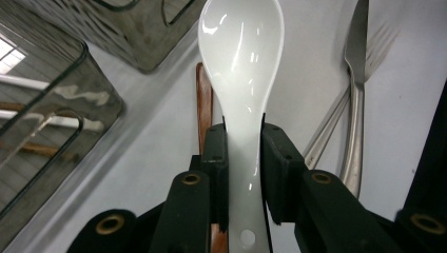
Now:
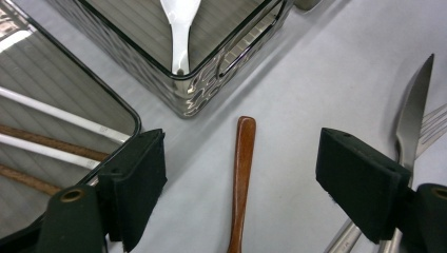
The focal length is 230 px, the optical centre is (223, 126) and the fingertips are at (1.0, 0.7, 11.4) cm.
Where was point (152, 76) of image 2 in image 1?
[103, 25]
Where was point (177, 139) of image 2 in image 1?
[141, 92]
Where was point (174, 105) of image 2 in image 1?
[135, 60]
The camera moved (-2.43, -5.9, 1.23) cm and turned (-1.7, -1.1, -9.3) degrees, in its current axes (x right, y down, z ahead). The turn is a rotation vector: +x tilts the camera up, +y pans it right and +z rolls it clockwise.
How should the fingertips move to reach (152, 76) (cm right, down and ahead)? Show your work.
Same point in image 1: (103, 25)
Lens distortion: small
Corrected for the turn = (103, 25) rotated by (1.7, 1.1, 9.3) degrees = (125, 0)
Parallax in y = 0 − 76 = -76 px
Pixels from centre = 0 − 126 = -126 px
Depth = (focal length × move down − pixels from centre × move ahead) / parallax = (230 × (-5.9) − (-126) × 1.23) / (-76) = (-1357 − (-154.98)) / (-76) = -1202.02 / (-76) = 15.8 cm
Right of the camera = (x − centre x) × depth / focal length = (152 − 223) × 15.8 / 230 = -4.9 cm
Down from the camera = (y − centre y) × depth / focal length = (76 − 126) × 15.8 / 230 = -3.4 cm
Offset = (right, down, depth) − fingertips = (-4.9, -3.4, 15.8) − (1.0, 0.7, 11.4) = (-5.9, -4.1, 4.4) cm
Between the fingers? no
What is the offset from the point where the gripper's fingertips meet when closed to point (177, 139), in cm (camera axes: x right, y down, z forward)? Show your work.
Same point in image 1: (141, 92)
Lens distortion: small
Corrected for the turn = (141, 92) rotated by (1.7, 1.1, 9.3) degrees = (153, 73)
Parallax in y = 73 − 139 = -66 px
Pixels from centre = 73 − 126 = -53 px
Depth = (focal length × move down − pixels from centre × move ahead) / parallax = (230 × (-5.9) − (-53) × 1.23) / (-66) = (-1357 − (-65.19)) / (-66) = -1291.81 / (-66) = 19.6 cm
Right of the camera = (x − centre x) × depth / focal length = (177 − 223) × 19.6 / 230 = -3.9 cm
Down from the camera = (y − centre y) × depth / focal length = (139 − 126) × 19.6 / 230 = 1.1 cm
Offset = (right, down, depth) − fingertips = (-3.9, 1.1, 19.6) − (1.0, 0.7, 11.4) = (-4.9, 0.4, 8.2) cm
Between the fingers? no
